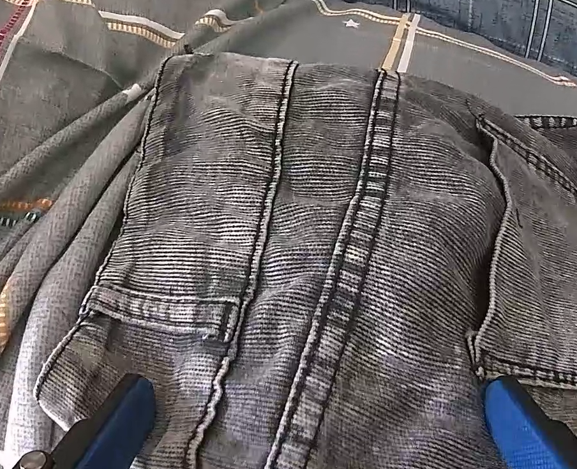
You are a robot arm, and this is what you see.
Prompt: please estimate depth for the spot at pixel 506,267
I need it in centimeters. Just the number.
Response: 11.8

Prompt: Estimate depth: the spot at pixel 390,207. I need it in centimeters. Just the number.
Response: 12.0

Prompt: Camera-to-spot at pixel 454,208 range (centimeters)? Just the number.
Response: 12.2

